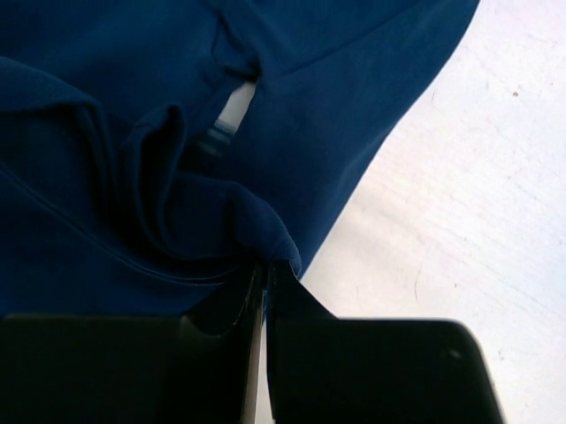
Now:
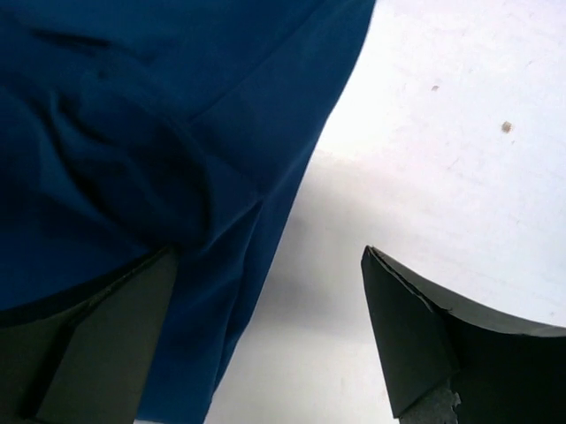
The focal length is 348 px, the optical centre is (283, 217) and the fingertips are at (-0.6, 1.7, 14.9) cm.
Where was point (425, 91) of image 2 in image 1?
[506, 95]
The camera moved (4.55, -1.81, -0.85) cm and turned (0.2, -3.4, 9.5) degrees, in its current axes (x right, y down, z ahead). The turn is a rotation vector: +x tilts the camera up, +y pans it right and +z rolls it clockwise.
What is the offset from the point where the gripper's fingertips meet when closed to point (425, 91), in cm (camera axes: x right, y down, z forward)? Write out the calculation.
Match in image 1: (506, 95)
Lens distortion: small
Corrected for the turn = (506, 95) rotated by (-0.2, 3.4, -9.5) degrees = (511, 53)
Shift in x = 511 - 425 = 86 px
Pixels from centre = 511 - 283 = 228 px
Depth = (focal length * move right - pixels from centre * move ahead) / shift = (348 * 4.55 - 228 * (-0.85)) / 86 = (1583.4 - (-193.8)) / 86 = 1777.2 / 86 = 20.7 cm
Right of the camera ~ 8.5 cm
Down from the camera ~ -7.6 cm
Offset = (right, down, depth) - fingertips = (8.5, -7.6, 20.7) - (-0.6, 1.7, 14.9) = (9.1, -9.3, 5.8) cm
Between the fingers? no
